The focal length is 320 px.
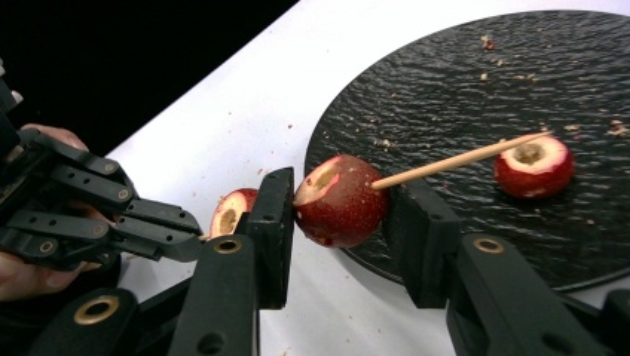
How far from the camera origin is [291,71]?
37.6 cm

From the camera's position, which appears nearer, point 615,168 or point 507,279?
point 507,279

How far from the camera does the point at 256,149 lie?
0.308 m

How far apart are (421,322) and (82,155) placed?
19.9cm

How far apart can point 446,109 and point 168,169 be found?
293mm

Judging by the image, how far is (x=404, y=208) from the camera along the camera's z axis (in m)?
0.085

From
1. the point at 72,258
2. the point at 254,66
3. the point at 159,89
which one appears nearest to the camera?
the point at 72,258

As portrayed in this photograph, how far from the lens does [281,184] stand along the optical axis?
92 mm

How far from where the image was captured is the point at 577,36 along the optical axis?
193 mm

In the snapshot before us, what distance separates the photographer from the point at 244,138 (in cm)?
33.0

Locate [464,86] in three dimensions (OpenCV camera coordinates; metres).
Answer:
(0.102, -0.062, 0.220)

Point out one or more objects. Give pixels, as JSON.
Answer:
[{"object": "thin wooden skewer", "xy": [459, 157]}]

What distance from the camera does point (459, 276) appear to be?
0.067 m

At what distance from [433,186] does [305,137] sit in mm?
133

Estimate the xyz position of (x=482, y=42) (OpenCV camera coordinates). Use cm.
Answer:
(12.0, -9.7, 23.0)

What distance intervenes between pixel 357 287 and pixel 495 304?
0.427 feet

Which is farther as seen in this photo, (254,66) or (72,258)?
(254,66)

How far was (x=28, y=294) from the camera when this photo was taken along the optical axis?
0.617 feet
